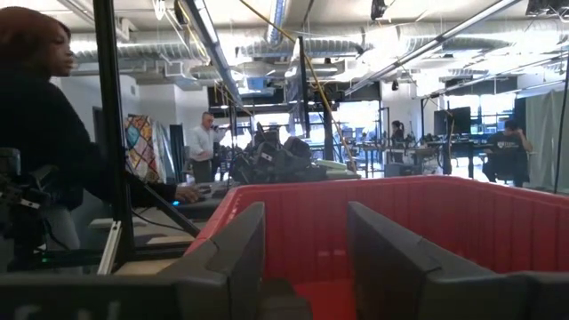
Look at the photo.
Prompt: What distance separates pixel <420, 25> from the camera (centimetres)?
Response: about 501 centimeters

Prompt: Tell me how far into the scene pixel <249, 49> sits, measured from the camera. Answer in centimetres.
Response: about 536 centimeters

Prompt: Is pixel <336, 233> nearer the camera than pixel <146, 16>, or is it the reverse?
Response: pixel <336, 233>

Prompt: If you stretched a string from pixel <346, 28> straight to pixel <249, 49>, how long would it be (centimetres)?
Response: about 180 centimeters

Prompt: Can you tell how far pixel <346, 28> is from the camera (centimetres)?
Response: about 517 centimeters

